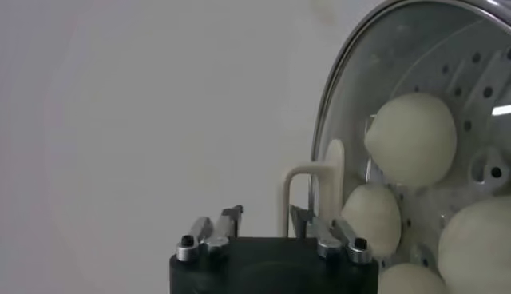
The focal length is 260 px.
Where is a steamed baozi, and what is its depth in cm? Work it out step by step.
Pixel: (411, 137)
Edge pixels: (392, 99), (434, 183)
Size in the image = sqrt((434 - 392)^2 + (183 - 99)^2) = 94 px
True size ≈ 7.7 cm
Depth = focal length * true size / size in the image = 260 * 7.7 / 94 = 21.3 cm
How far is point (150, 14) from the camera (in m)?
0.505
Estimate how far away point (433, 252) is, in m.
0.221
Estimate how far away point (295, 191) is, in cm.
53.7
